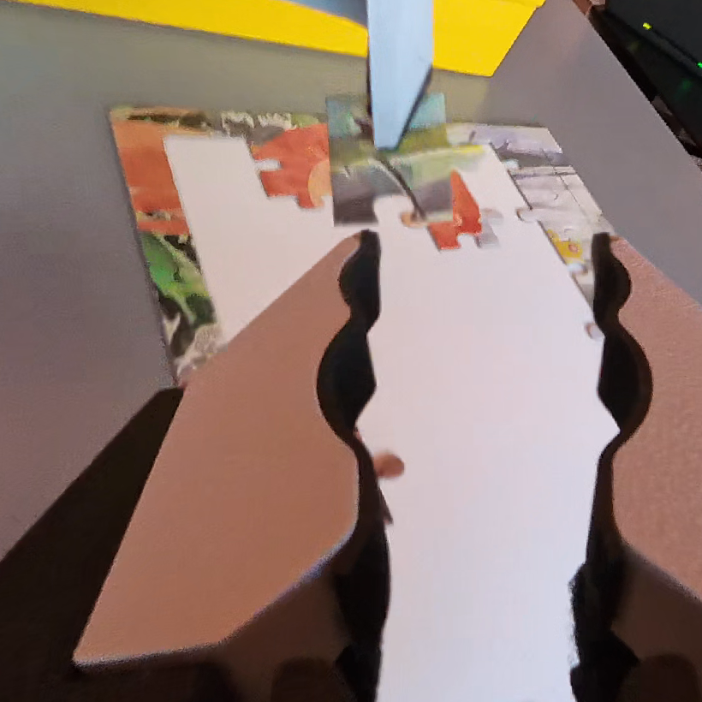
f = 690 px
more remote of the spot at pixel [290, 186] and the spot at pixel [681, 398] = The spot at pixel [290, 186].
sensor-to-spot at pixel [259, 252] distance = 261 mm.
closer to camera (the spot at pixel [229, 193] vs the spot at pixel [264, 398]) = The spot at pixel [264, 398].
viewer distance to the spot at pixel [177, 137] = 282 mm.
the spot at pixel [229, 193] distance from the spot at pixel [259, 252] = 30 mm.
